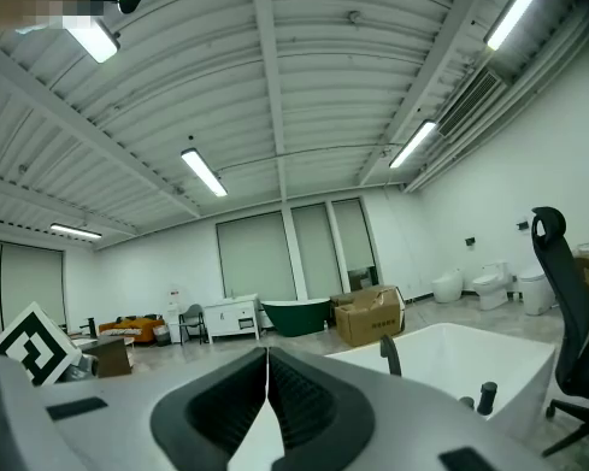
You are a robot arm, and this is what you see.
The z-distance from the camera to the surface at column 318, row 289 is 3.85 meters.
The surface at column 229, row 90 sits 1.58 meters from the camera.
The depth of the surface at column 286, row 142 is 2.62 meters.
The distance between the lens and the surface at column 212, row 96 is 1.57 meters.
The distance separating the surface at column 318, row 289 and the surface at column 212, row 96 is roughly 3.73 meters.
